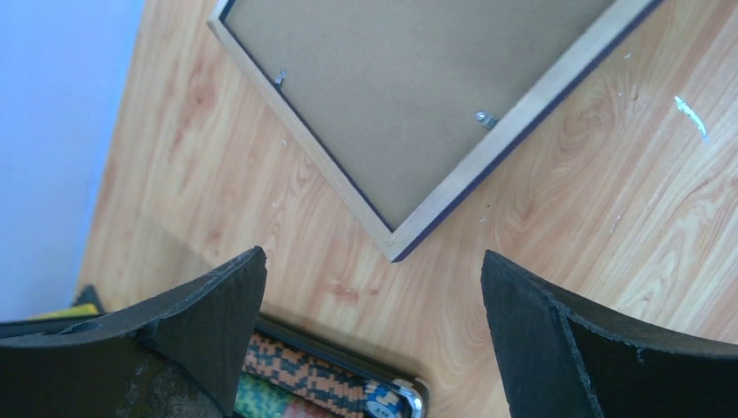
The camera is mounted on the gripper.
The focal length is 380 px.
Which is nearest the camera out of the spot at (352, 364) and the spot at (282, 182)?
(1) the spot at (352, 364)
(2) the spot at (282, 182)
(1) the spot at (352, 364)
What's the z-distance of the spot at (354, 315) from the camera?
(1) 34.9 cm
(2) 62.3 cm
(1) 34.9 cm
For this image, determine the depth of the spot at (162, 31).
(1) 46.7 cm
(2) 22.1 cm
(1) 46.7 cm
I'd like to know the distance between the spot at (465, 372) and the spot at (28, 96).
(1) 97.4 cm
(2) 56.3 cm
(2) 56.3 cm
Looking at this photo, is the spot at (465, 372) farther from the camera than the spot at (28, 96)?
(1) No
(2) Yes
(1) No
